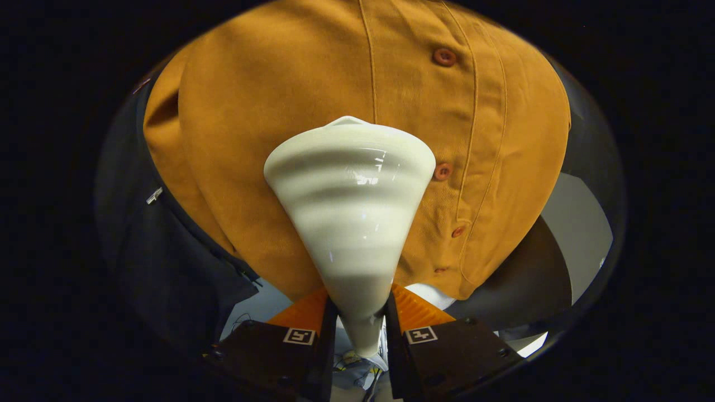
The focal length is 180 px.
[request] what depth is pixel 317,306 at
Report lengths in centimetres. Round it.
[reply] Pixel 317,306 has a depth from the camera of 10 cm.
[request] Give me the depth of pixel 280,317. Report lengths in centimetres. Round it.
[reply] Along the camera's viewing axis, pixel 280,317 is 8 cm out.
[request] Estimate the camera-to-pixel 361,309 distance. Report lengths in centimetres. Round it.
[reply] Along the camera's viewing axis, pixel 361,309 is 10 cm out.
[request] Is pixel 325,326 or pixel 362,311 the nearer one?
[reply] Of pixel 325,326 and pixel 362,311, the shallower in depth is pixel 325,326.
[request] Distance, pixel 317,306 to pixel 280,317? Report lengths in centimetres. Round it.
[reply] The estimated distance from pixel 280,317 to pixel 317,306 is 3 cm.
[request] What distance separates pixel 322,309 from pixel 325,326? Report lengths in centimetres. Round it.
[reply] The actual distance between pixel 322,309 and pixel 325,326 is close to 2 cm.
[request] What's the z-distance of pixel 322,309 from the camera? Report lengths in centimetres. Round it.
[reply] Seen from the camera, pixel 322,309 lies at a depth of 10 cm.
